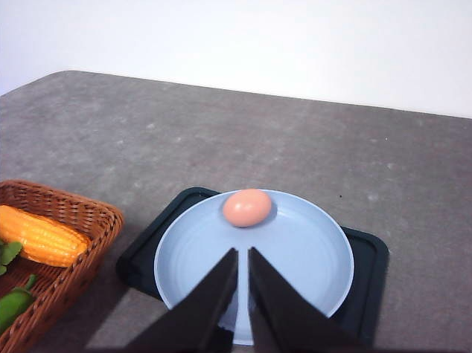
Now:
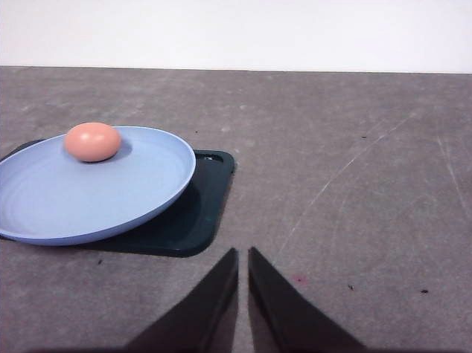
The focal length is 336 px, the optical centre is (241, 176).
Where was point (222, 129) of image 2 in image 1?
[370, 197]
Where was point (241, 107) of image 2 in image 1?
[389, 166]
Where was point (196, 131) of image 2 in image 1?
[340, 196]
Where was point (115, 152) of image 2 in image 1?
[266, 220]
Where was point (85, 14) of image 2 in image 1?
[235, 42]
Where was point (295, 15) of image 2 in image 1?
[464, 58]
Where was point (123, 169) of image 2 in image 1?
[273, 240]
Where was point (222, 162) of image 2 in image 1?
[375, 252]
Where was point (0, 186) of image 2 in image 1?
[171, 247]
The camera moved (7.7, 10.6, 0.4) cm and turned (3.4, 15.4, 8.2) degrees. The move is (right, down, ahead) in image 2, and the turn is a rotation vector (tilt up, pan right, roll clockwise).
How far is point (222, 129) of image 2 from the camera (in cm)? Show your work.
Same point in image 1: (370, 197)
Lens distortion: small
With the camera's turn undone = (370, 197) rotated by (-3.4, -15.4, -8.2) degrees = (277, 204)
Disparity in y = 204 − 129 = 75 px
Pixels from centre = 204 − 176 = 28 px
Depth = (focal length × move down − pixels from centre × move ahead) / disparity = (336 × 10.6 − 28 × 0.4) / 75 = (3561.6 − 11.2) / 75 = 3550.4 / 75 = 47.3 cm
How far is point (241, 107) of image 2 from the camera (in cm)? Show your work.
Same point in image 1: (389, 166)
Lens distortion: small
With the camera's turn undone = (389, 166) rotated by (-3.4, -15.4, -8.2) degrees = (289, 173)
Disparity in y = 173 − 107 = 66 px
Pixels from centre = 173 − 176 = -3 px
Depth = (focal length × move down − pixels from centre × move ahead) / disparity = (336 × 10.6 − (-3) × 0.4) / 66 = (3561.6 − (-1.2)) / 66 = 3562.8 / 66 = 54.0 cm
